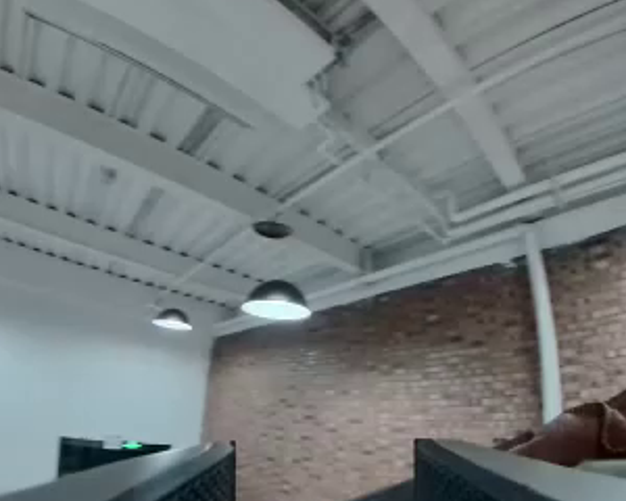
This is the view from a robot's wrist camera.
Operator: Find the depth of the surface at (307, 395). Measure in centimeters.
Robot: Maybe 325 cm.
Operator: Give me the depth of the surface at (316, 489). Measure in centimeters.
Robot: The surface at (316, 489) sits about 266 cm away.
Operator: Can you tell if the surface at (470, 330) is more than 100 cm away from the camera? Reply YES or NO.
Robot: YES
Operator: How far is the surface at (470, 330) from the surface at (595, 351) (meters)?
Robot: They're about 0.99 m apart.
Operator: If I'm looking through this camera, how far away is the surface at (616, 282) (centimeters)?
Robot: Roughly 175 cm from the viewpoint.
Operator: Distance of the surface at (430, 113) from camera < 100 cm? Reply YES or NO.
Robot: NO
